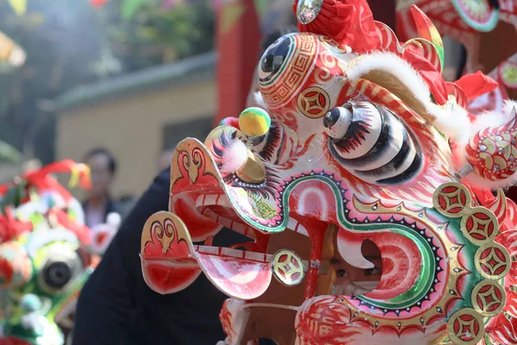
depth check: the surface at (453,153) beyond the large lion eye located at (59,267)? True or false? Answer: False
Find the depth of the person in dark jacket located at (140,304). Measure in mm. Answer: Approximately 3249mm.
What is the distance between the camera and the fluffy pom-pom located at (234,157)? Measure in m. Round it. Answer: Close to 2.66m.
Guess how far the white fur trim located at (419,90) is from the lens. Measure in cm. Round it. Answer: Close to 270cm.
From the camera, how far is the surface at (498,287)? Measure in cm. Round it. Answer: It's 255cm away.
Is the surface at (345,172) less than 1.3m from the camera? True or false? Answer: False
